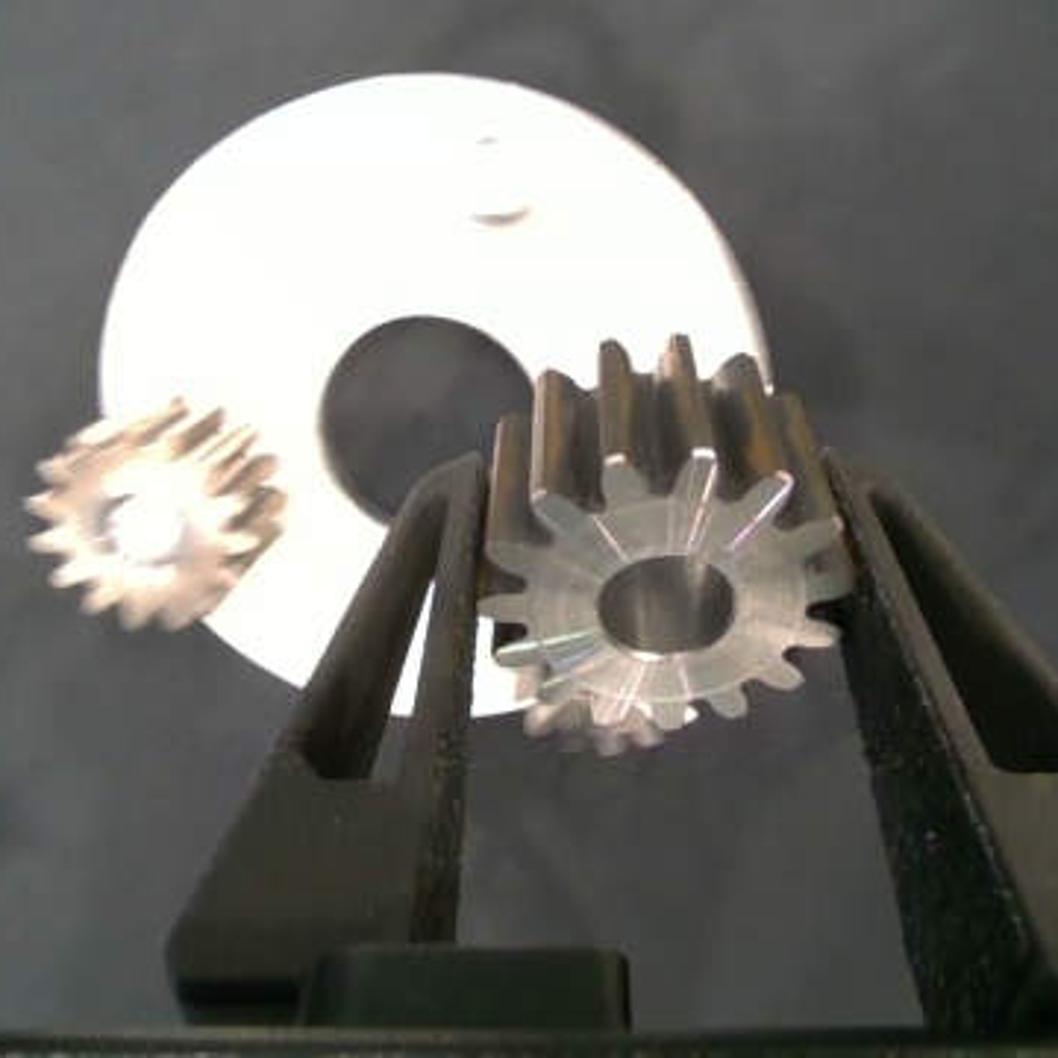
Can the hand, opened 1 inch, get around the gear located at (x=157, y=504)?
no
Could you estimate how far the gear located at (x=157, y=504) is from the camera, in inches? Tell me briefly.
Somewhere near 7 inches.
